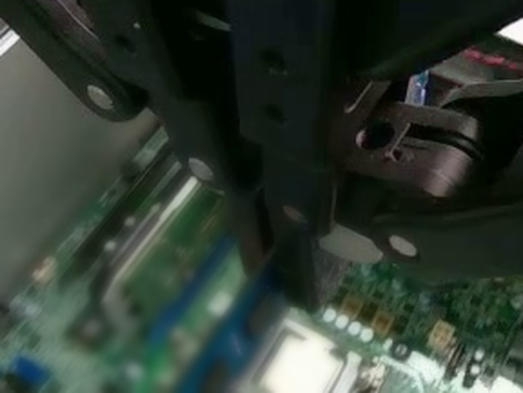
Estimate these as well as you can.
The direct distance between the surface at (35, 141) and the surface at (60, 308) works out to 9.1 cm.
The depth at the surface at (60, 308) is 39.3 cm.
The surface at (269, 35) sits 8.2 cm from the camera.
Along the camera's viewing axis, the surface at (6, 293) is 39.5 cm out.
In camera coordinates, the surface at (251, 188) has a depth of 13.9 cm.
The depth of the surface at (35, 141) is 36.4 cm.
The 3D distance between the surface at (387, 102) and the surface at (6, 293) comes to 32.6 cm.
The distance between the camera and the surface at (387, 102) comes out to 11.6 cm.
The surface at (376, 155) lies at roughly 11.7 cm from the camera.
